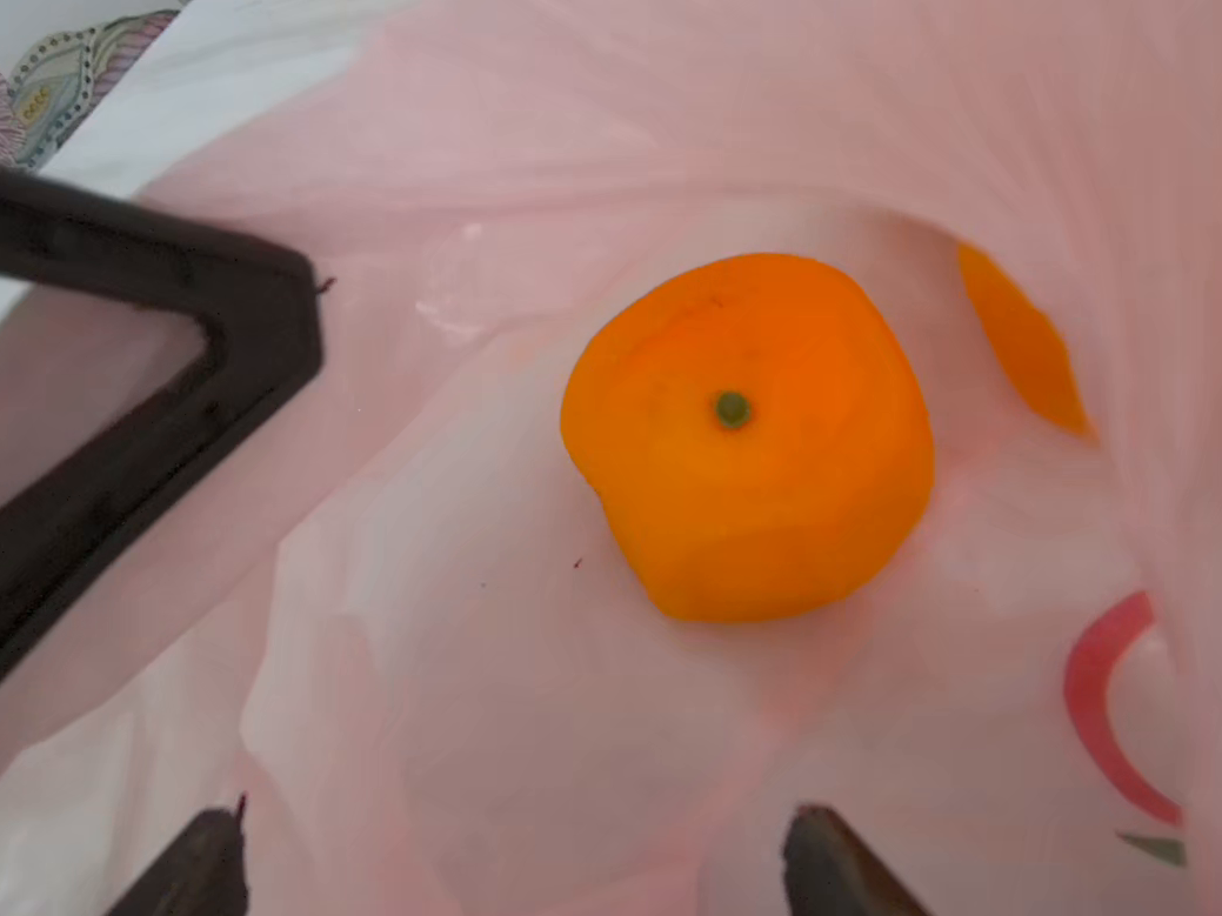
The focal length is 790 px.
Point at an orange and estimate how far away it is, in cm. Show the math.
Pixel: (742, 418)
Endpoints: (608, 519), (904, 357)
Apparent size = √((904 - 608)² + (519 - 357)²) = 337 px
Actual size ≈ 6.8 cm
Depth = focal length × actual size / apparent size = 790 × 6.8 / 337 = 15.9 cm
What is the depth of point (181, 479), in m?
0.092
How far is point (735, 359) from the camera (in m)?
0.162
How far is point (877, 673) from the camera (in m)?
0.167
